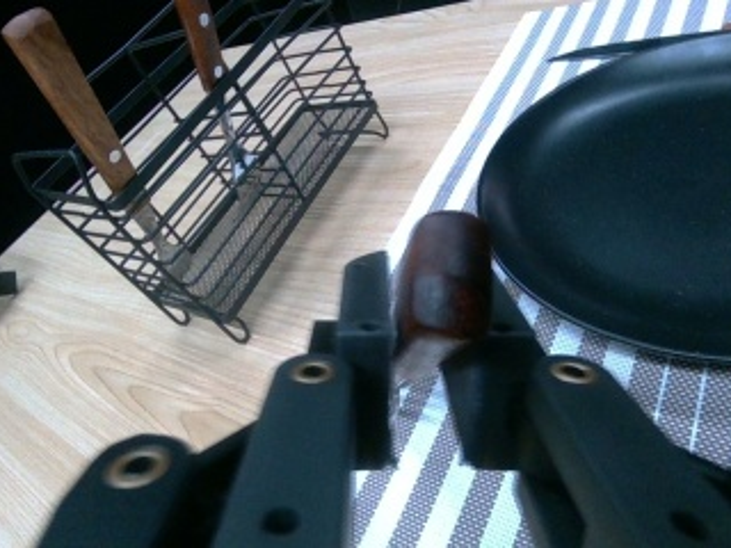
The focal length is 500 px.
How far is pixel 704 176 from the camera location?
24.3cm

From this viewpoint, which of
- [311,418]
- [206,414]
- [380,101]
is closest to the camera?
[311,418]

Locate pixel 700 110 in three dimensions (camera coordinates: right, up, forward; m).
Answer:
(0.182, 0.089, 0.268)

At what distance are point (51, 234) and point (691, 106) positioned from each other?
23.69 inches

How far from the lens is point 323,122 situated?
426 mm

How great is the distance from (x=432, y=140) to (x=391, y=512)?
0.857 ft

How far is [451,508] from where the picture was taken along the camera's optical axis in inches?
7.86

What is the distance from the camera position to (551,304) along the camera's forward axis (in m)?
0.21

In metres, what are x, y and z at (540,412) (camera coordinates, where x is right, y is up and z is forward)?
(0.024, -0.019, 0.069)

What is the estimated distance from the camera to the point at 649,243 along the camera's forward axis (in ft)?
0.76

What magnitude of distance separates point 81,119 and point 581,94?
0.885ft

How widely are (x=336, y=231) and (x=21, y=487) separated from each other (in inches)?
10.14

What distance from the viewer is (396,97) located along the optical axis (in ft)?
1.43

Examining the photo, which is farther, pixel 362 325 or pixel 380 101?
pixel 380 101

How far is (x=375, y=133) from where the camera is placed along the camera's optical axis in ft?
1.31

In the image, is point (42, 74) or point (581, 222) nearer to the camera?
point (42, 74)

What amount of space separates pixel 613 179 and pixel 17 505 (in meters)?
0.40

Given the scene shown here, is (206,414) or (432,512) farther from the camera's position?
(206,414)

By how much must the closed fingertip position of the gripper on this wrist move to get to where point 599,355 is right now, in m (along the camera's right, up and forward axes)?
(0.093, -0.027, 0.103)

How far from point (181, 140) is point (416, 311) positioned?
203 mm

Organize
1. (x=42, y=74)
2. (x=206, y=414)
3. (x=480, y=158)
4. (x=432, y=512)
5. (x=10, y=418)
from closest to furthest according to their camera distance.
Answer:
(x=42, y=74)
(x=432, y=512)
(x=206, y=414)
(x=480, y=158)
(x=10, y=418)

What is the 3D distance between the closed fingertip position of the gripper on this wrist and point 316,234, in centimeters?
24.7

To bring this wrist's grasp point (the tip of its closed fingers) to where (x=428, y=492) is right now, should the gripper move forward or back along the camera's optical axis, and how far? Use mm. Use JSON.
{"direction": "forward", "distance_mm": 95}

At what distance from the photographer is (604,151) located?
0.915 feet

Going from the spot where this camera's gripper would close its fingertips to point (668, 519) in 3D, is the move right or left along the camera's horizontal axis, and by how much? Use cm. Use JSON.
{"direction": "right", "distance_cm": 2.0}

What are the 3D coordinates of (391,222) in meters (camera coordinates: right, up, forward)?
(0.018, 0.034, 0.329)

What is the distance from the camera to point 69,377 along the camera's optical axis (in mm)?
360
